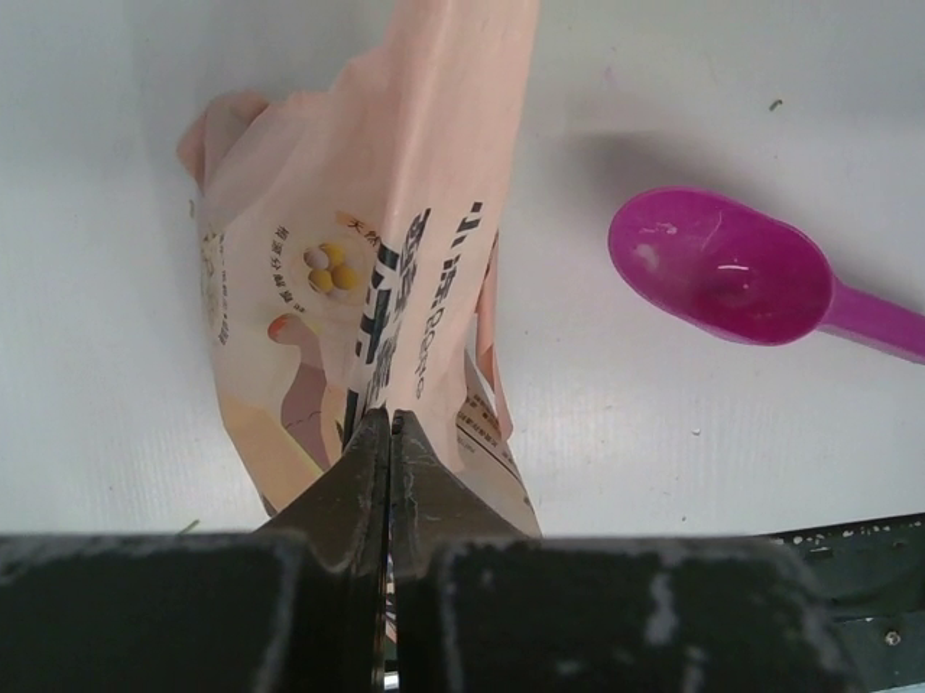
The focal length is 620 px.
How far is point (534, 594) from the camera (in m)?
0.032
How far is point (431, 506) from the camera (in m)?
0.088
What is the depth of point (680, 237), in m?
0.275
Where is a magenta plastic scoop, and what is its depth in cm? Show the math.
Location: (724, 266)
Edge pixels: (759, 344), (806, 237)
Size in the image = sqrt((806 - 759)**2 + (344 - 237)**2) = 117 px
True size ~ 5.4 cm
Distance from the camera = focal length * true size / size in the image = 620 * 5.4 / 117 = 28.6 cm
